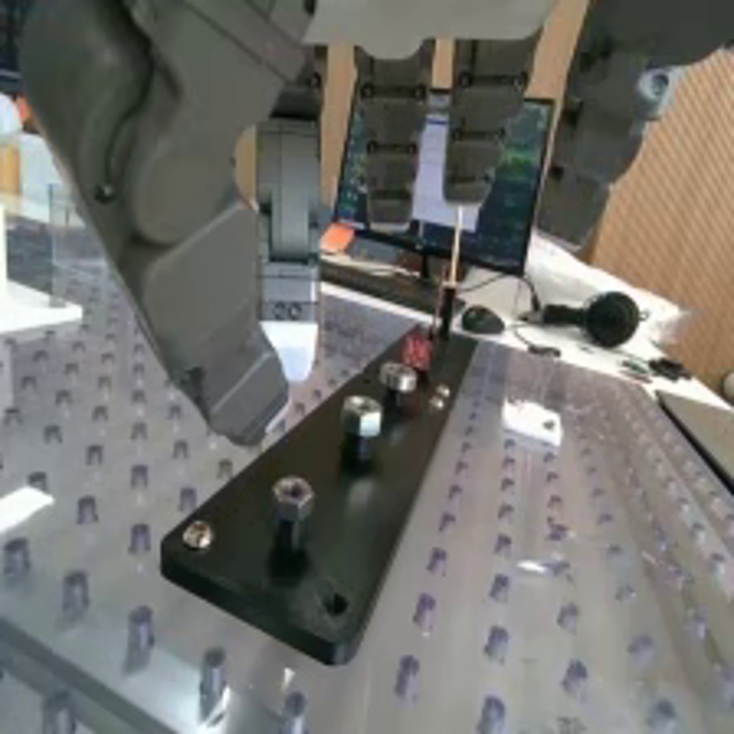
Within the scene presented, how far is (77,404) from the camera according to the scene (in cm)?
22.3

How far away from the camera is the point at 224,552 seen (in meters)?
0.146

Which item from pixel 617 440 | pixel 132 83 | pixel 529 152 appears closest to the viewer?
pixel 132 83

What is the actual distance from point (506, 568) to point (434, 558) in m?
0.029

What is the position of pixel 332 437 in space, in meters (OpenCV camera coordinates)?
(-0.020, 0.027, 0.228)

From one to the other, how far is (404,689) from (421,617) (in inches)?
0.95

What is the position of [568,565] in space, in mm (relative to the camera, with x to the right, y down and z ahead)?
(82, 63, 186)

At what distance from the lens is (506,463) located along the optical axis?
25.6cm

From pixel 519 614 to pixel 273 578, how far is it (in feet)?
0.281

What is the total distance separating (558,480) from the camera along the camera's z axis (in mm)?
251

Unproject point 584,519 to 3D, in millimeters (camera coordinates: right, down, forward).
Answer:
(105, 57, 220)

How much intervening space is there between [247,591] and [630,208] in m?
2.705

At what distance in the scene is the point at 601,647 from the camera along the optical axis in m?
0.151

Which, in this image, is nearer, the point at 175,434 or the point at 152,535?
the point at 152,535

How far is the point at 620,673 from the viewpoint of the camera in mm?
143

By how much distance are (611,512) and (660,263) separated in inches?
101.55

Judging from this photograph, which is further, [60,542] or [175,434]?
[175,434]

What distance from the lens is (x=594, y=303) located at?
1024 mm

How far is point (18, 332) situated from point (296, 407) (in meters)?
0.186

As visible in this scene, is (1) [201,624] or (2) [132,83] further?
(1) [201,624]

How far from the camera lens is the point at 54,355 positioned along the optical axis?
0.873 feet

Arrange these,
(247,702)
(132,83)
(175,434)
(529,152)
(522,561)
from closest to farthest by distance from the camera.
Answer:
(132,83), (247,702), (522,561), (175,434), (529,152)

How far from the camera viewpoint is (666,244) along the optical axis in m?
2.327
